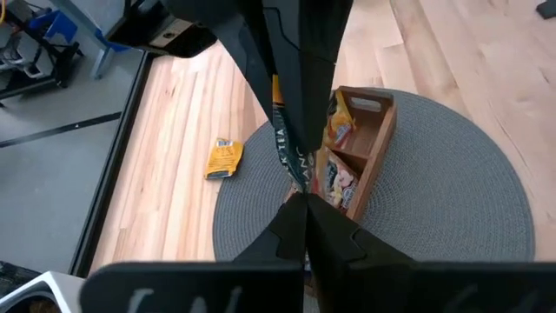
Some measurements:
Is the distance from the camera to pixel (44, 117) greater than the distance to pixel (375, 76)?
Yep
distance camera the tea packet seen at (298, 184)
Use a full sentence.
The tea packet seen at (298, 184) lies at roughly 10.6 cm from the camera.
What's the distance to pixel (195, 118) from the camera position? Tell me briefly.
Looking through the camera, pixel (195, 118) is about 52.4 cm away.
Which is further into the scene, pixel (414, 230) or pixel (250, 246)? Use a full sentence.
Between pixel (414, 230) and pixel (250, 246), the one lying at greater depth is pixel (414, 230).
Which is closer: pixel (134, 189), pixel (274, 224)? Use a full sentence.
In this photo, of pixel (134, 189) and pixel (274, 224), the one closer to the camera is pixel (274, 224).
